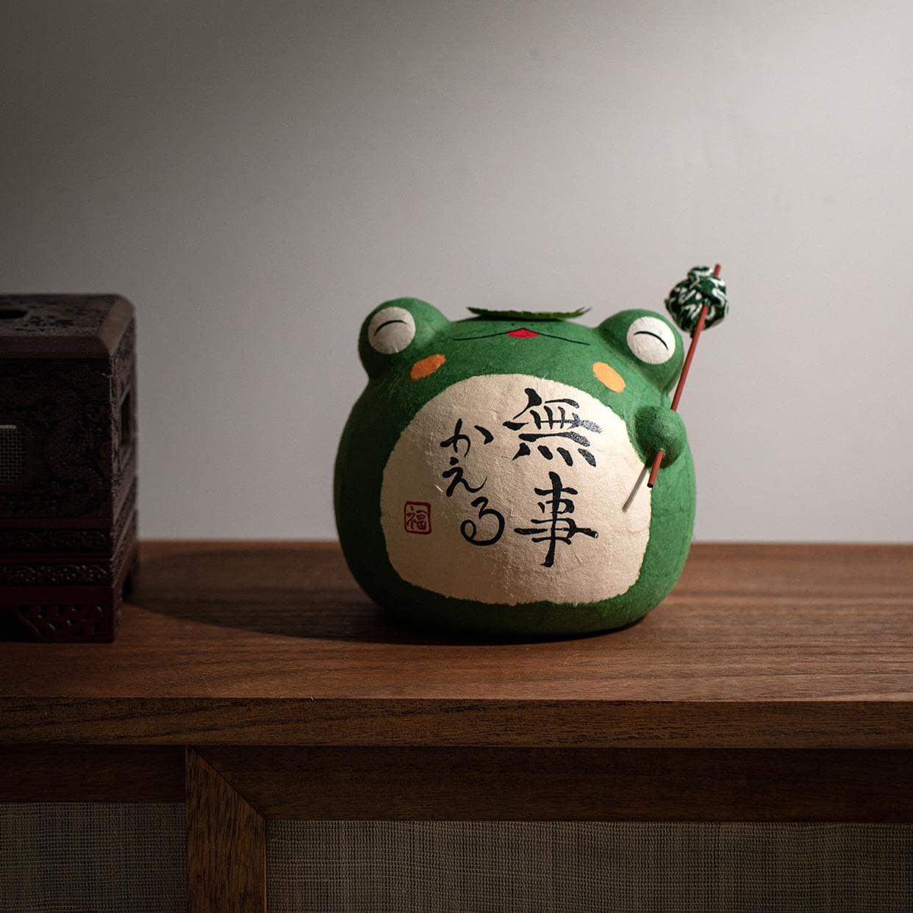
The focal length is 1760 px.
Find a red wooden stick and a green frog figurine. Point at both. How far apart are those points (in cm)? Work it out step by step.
Red wooden stick: at (683, 378), depth ≈ 60.2 cm
Green frog figurine: at (515, 470), depth ≈ 56.2 cm
Gap across the image ≈ 6.7 cm
Depth gap = 60.2 - 56.2 = 4.0 cm
Total distance = √(gap across the image² + depth gap²) = √(6.7² + 4.0²) = 7.8 cm
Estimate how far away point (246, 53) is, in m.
0.743
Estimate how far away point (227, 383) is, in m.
0.778
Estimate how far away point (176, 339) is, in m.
0.772
